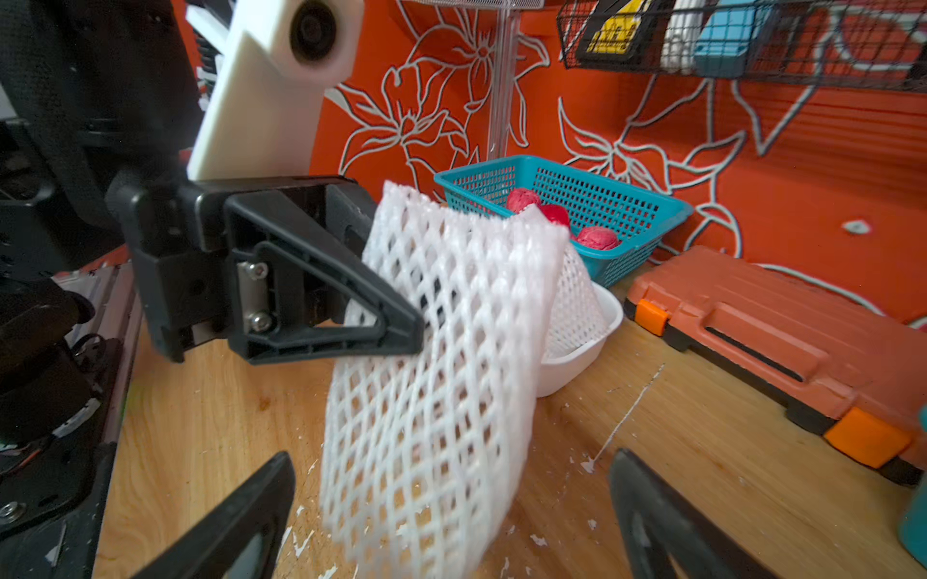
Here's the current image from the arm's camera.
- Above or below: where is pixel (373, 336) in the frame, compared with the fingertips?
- Above
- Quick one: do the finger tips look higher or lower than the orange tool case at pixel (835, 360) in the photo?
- Lower
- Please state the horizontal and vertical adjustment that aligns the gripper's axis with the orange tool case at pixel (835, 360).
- 36.5cm to the right / 11.4cm down
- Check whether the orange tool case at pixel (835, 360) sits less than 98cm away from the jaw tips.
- Yes
